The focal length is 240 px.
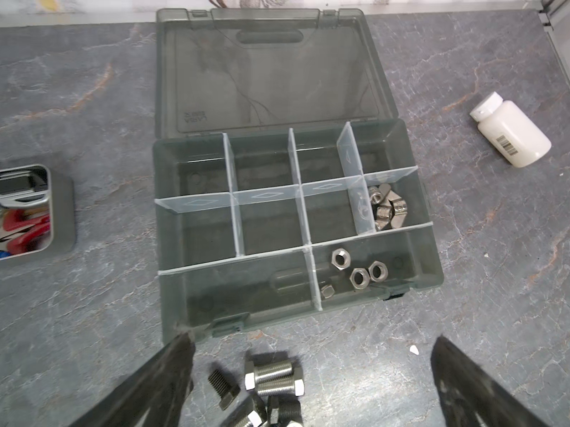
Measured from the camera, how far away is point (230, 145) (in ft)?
0.94

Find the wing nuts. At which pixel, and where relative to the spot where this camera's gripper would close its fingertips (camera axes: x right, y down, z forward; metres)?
(385, 209), offset (0.120, -0.055, 0.198)

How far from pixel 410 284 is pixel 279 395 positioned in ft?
0.60

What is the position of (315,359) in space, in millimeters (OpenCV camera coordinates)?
(38, 159, 277)

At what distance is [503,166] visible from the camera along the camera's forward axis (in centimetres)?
33.6

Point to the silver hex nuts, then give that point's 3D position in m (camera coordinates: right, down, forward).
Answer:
[358, 273], at (0.094, 0.070, 0.291)

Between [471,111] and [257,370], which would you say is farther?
[471,111]

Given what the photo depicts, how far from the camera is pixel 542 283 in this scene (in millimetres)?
305

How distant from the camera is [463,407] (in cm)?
6.8

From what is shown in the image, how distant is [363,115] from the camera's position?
337mm

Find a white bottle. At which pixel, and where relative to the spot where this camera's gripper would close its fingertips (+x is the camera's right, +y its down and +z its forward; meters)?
(513, 130), offset (0.312, -0.160, 0.207)

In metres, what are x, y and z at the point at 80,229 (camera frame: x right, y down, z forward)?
(-0.226, 0.017, 0.294)

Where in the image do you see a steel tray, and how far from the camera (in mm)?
(61,222), 276 mm

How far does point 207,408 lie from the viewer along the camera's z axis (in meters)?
0.27

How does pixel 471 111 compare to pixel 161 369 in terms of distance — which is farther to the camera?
pixel 471 111

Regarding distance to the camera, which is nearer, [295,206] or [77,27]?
[295,206]

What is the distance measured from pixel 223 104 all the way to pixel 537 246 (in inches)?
19.22

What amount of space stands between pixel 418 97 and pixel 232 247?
0.34 metres

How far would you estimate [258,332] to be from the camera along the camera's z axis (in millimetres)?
280

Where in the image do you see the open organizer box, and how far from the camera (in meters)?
(221, 295), 0.284 meters

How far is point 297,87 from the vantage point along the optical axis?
0.34m

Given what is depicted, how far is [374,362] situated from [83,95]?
0.47 m
